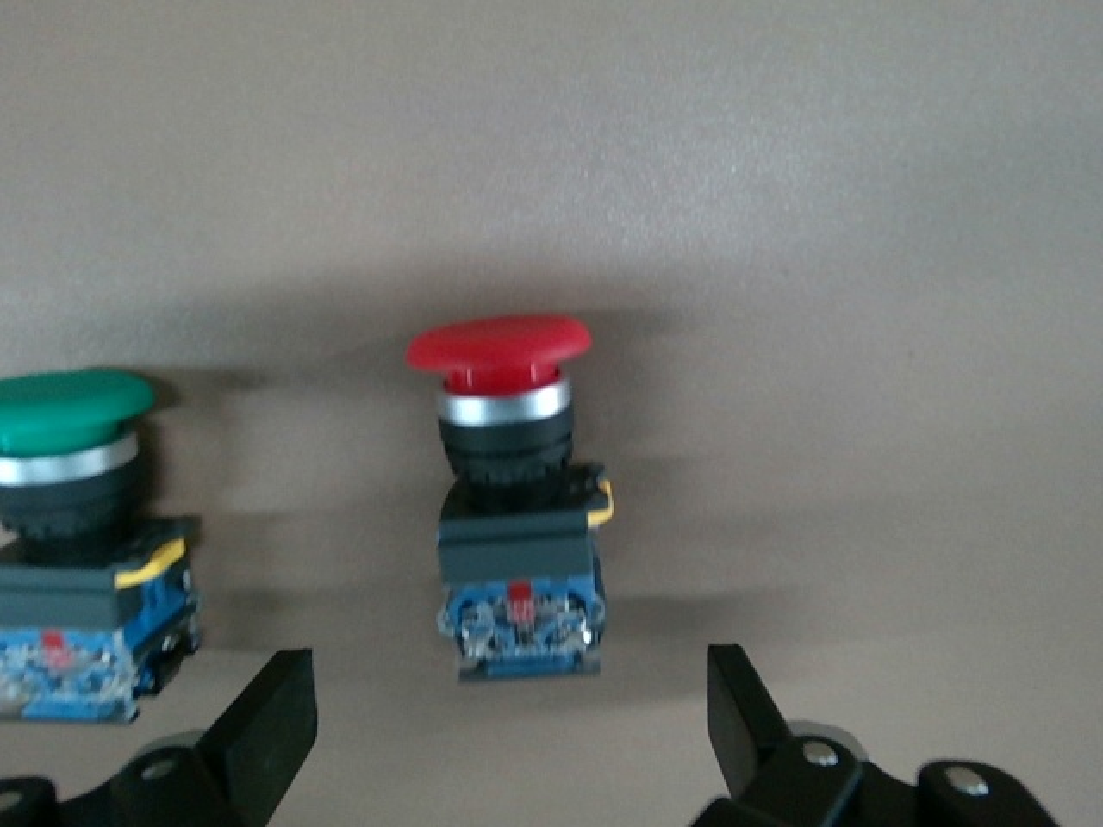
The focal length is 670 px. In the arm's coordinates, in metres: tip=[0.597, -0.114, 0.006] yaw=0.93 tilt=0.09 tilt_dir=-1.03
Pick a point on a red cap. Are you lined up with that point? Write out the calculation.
Red cap: pixel (507, 354)
Where the gripper would land: (511, 658)
Offset right in the image ≈ 0.003 m
Offset up in the image ≈ 0.077 m
Image right, in the arm's axes = (cos(yaw), sin(yaw)) = (cos(0.93), sin(0.93)) = (0.598, 0.802)
Image up, in the arm's axes = (-sin(yaw), cos(yaw)) = (-0.802, 0.598)
Move = offset right × image right + offset up × image up = 0.003 × (0.598, 0.802) + 0.077 × (-0.802, 0.598) = (-0.060, 0.048) m
New position = tip + move = (0.597, -0.114) + (-0.060, 0.048) = (0.537, -0.066) m
Length of the move = √((-0.060)² + 0.048²) = 0.077 m
Lined up (within 0.02 m)? 0.077 ≥ 0.02, so no
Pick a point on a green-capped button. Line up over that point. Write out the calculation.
Green-capped button: pixel (52, 412)
Where the gripper would land: (511, 658)
Offset right in the image ≈ -0.095 m
Offset up in the image ≈ 0.065 m
Image right, in the arm's axes = (cos(yaw), sin(yaw)) = (cos(0.93), sin(0.93)) = (0.598, 0.802)
Image up, in the arm's axes = (-sin(yaw), cos(yaw)) = (-0.802, 0.598)
Move = offset right × image right + offset up × image up = -0.095 × (0.598, 0.802) + 0.065 × (-0.802, 0.598) = (-0.109, -0.037) m
New position = tip + move = (0.597, -0.114) + (-0.109, -0.037) = (0.488, -0.151) m
Length of the move = √((-0.109)² + (-0.037)²) = 0.115 m
Lined up already (within 0.02 m)? 0.115 ≥ 0.02, so no
